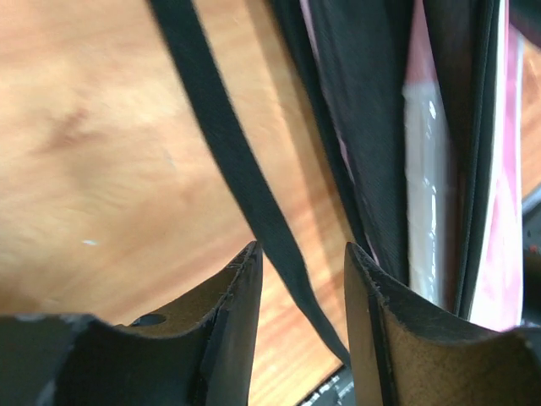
Would a person facing the camera need to reach to their left to get the zipper teeth at 465,293? yes
If objects are stored in an array ordered by image column, with index 0 at the left, which gets the last index: the black strap at 177,17 or the zipper teeth at 465,293? the zipper teeth
With the gripper at the image centre, which of its sides is more likely to bump the black strap at 177,17, left or right? left
